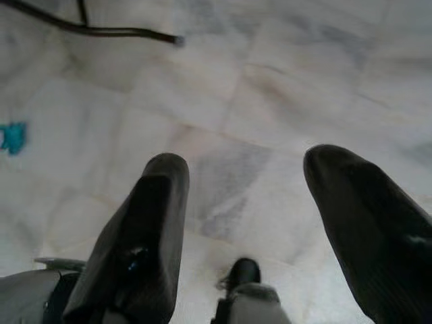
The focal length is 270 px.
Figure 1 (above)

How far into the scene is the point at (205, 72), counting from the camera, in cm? 76.1 centimeters
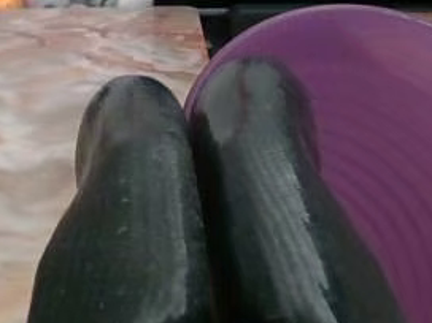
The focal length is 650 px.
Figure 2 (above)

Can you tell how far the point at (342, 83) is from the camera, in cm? 13.0 centimeters
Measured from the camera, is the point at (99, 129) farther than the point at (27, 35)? no
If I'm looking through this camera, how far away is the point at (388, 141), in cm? 13.5 centimeters
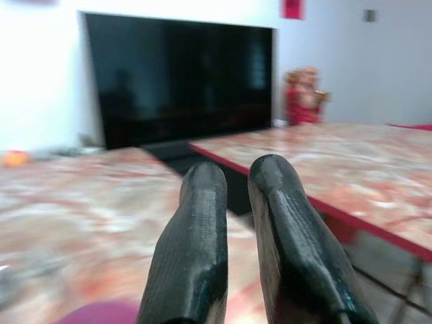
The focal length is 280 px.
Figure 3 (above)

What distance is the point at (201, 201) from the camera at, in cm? 7.1 centimeters
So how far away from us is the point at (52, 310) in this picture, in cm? 28.3 centimeters
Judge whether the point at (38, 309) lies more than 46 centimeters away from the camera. no
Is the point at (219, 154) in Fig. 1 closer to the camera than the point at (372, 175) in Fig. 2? no
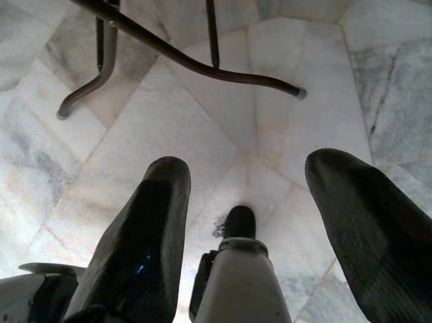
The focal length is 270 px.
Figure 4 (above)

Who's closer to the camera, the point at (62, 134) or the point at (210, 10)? the point at (210, 10)
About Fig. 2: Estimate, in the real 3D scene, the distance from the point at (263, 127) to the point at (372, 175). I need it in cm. 6.2 centimeters
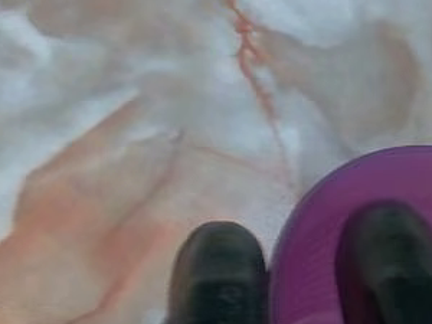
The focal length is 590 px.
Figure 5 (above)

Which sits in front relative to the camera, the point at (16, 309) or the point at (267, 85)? the point at (16, 309)
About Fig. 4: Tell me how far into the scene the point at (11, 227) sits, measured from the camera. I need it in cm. 71.9 centimeters
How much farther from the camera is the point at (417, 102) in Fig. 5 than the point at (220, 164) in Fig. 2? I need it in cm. 16.5 centimeters
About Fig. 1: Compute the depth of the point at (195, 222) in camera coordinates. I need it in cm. 66.3 centimeters
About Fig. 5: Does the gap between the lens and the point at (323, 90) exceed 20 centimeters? yes
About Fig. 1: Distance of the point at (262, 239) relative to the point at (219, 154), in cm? 22.8 centimeters
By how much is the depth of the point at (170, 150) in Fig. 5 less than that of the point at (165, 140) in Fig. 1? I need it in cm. 51.1 centimeters
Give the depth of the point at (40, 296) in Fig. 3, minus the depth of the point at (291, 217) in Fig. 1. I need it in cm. -33.2 centimeters
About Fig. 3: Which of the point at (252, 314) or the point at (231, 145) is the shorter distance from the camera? the point at (252, 314)
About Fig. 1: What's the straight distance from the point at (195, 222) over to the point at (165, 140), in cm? 22.9 centimeters
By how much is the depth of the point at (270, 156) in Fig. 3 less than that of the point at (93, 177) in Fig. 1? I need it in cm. 65.0 centimeters
